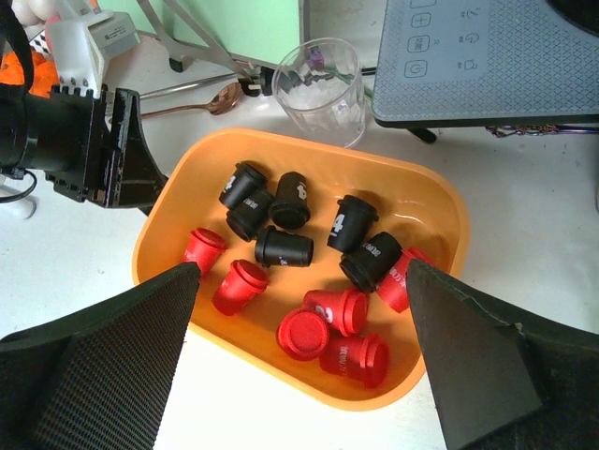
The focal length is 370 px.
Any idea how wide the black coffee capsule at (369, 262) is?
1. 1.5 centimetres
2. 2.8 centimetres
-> 2. 2.8 centimetres
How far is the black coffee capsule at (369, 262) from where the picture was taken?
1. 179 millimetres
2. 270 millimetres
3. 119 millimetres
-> 2. 270 millimetres
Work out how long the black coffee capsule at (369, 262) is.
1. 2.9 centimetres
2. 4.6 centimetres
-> 2. 4.6 centimetres
